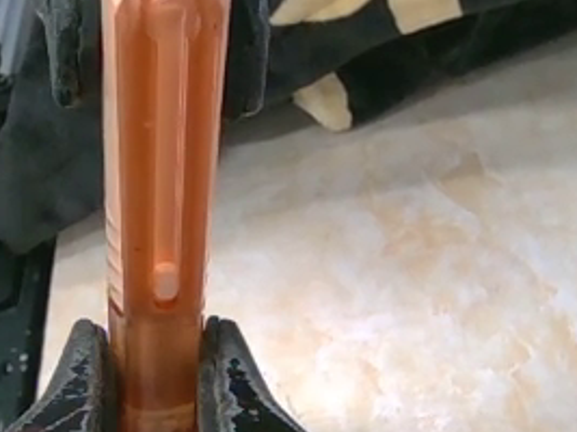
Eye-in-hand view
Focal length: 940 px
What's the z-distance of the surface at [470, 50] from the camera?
about 20.7 inches
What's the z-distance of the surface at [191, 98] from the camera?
about 4.0 inches
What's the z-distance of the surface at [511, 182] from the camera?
about 19.9 inches
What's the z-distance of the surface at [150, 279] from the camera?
about 4.4 inches
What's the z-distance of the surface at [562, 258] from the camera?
about 18.5 inches
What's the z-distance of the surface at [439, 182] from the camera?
about 20.4 inches
